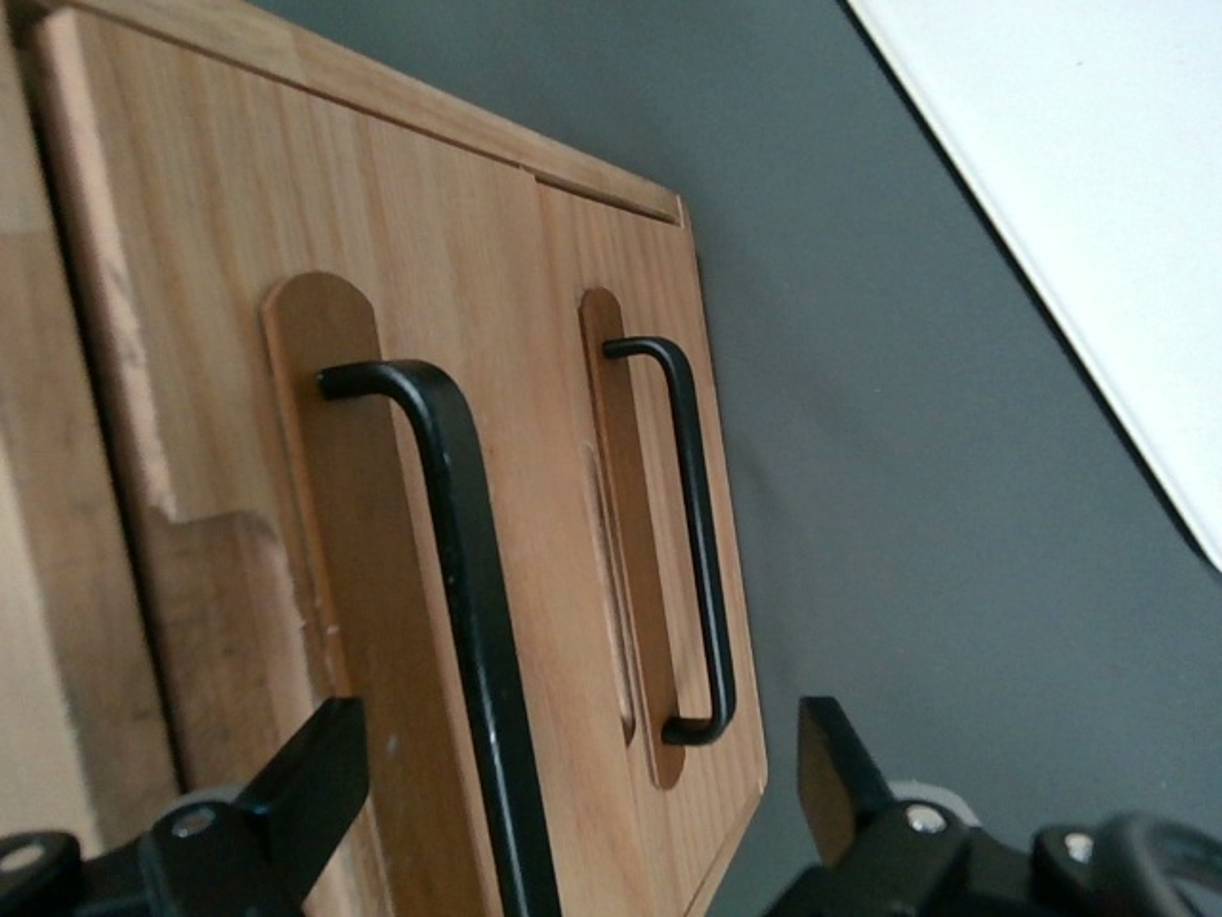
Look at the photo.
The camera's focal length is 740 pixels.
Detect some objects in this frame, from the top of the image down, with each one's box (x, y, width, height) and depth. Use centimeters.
wooden cabinet: [23, 0, 741, 917]; 14.8 cm
white panel: [850, 0, 372, 567]; 31.7 cm
wooden cabinet: [0, 17, 176, 837]; 11.9 cm

